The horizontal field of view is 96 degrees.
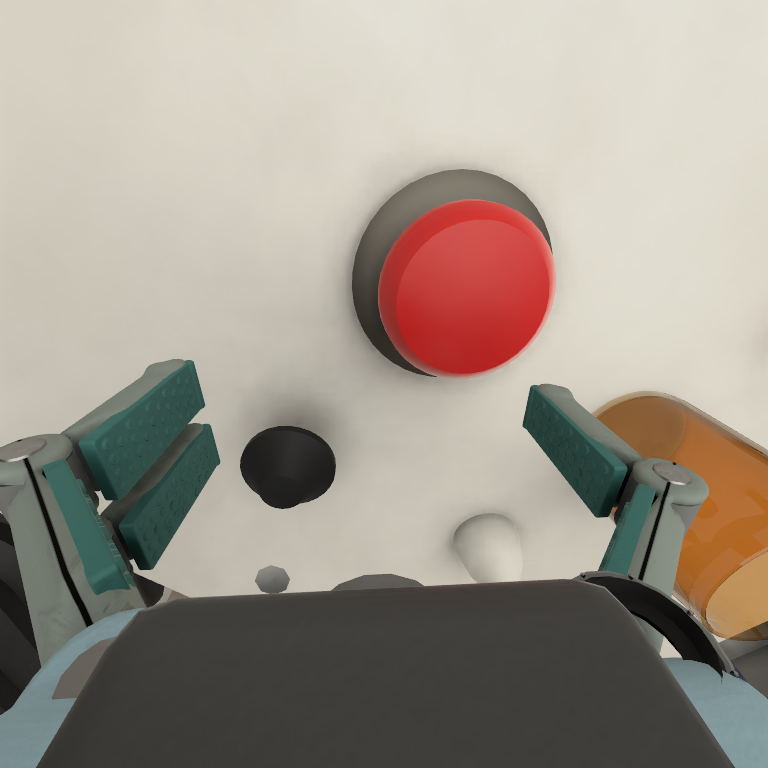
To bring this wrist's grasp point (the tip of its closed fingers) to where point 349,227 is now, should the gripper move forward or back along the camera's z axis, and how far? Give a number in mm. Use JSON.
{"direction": "forward", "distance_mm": 59}

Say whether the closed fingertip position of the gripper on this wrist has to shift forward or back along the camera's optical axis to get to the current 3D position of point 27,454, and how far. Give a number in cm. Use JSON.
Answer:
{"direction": "back", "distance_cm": 6.2}

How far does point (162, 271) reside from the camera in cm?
19.6

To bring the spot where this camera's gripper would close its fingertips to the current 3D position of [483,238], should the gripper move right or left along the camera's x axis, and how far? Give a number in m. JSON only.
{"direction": "right", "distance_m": 0.048}

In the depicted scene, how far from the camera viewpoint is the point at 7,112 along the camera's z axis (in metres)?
0.162

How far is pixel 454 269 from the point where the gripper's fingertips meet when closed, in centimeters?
7.4

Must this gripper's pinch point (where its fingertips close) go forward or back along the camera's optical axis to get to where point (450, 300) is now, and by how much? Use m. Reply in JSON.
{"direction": "forward", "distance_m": 0.027}

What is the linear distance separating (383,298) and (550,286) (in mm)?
78

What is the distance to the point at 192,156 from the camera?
6.81 inches

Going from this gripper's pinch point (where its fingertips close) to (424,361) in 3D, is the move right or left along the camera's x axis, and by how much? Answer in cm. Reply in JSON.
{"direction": "right", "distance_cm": 2.6}

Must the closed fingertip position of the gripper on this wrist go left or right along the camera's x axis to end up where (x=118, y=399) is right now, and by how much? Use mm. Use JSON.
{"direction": "left", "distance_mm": 66}

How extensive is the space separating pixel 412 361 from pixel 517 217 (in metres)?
0.080

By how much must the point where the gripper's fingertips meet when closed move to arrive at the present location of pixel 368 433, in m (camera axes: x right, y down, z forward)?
(-0.006, 0.026, 0.120)

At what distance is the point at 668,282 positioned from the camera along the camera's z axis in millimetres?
213

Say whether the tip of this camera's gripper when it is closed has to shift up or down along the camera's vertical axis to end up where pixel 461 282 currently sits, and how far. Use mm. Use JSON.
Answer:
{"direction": "up", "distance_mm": 55}

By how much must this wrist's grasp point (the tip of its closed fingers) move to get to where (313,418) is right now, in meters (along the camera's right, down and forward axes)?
(-0.045, 0.015, 0.112)

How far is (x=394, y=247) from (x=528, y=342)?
0.081 metres

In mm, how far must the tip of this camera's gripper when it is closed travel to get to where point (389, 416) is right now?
116

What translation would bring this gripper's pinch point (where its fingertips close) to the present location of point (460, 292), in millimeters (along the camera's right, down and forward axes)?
(40, -51, 25)

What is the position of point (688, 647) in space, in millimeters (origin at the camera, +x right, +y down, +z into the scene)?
(35, 30, 40)
